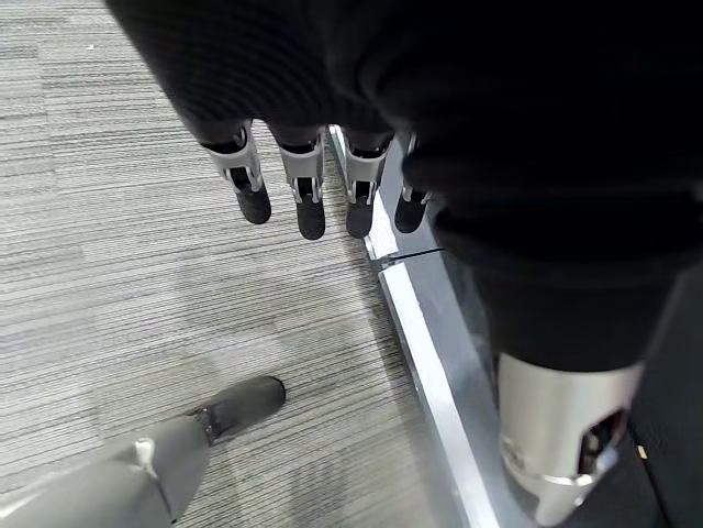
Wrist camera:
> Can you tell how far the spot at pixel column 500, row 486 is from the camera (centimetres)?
42.9 centimetres
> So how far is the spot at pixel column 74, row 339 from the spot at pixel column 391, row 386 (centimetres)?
46.2 centimetres
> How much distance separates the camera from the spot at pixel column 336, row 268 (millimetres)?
593 millimetres
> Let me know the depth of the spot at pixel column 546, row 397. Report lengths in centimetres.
6.8 centimetres
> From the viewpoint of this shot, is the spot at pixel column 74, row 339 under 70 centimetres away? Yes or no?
yes
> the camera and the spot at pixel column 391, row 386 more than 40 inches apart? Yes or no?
no
